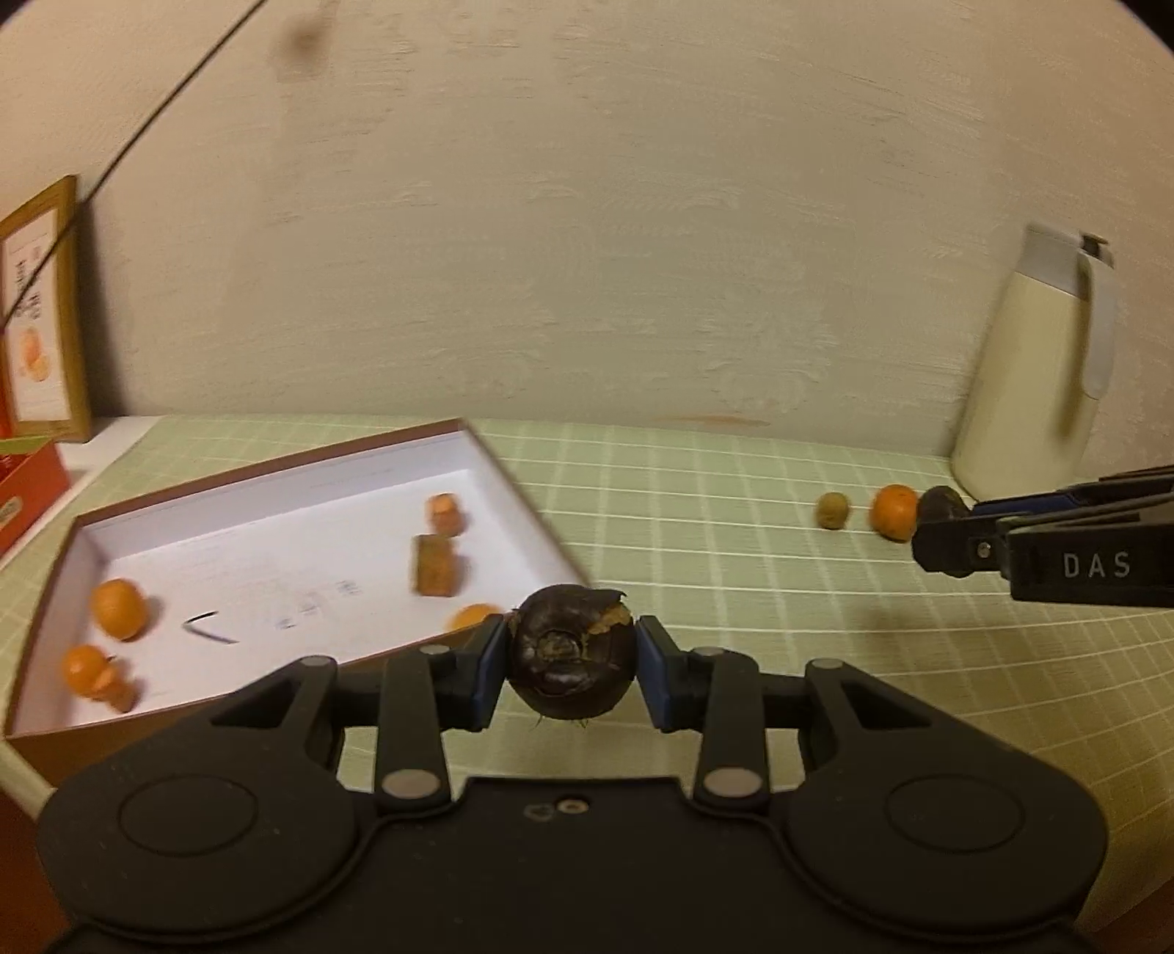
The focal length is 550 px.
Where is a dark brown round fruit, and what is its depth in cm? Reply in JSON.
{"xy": [569, 661], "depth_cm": 13.1}
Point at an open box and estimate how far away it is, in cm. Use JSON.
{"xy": [355, 539], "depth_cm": 34.7}
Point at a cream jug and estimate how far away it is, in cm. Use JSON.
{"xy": [1034, 373], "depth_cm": 32.6}
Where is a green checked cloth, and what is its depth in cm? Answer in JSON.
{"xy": [734, 557], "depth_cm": 34.4}
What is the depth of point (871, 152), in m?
0.357
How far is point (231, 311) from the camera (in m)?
0.480
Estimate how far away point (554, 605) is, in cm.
14.0
